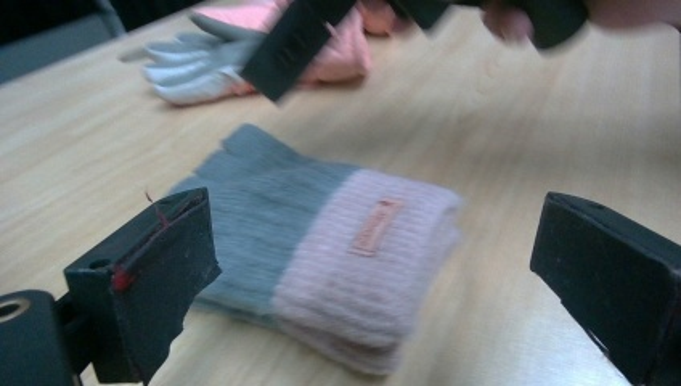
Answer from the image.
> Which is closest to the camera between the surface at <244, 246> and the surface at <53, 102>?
the surface at <244, 246>
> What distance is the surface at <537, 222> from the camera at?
around 178 mm
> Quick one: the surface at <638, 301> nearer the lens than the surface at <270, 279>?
yep
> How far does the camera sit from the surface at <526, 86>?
around 277 mm
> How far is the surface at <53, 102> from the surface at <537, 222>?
around 435 mm
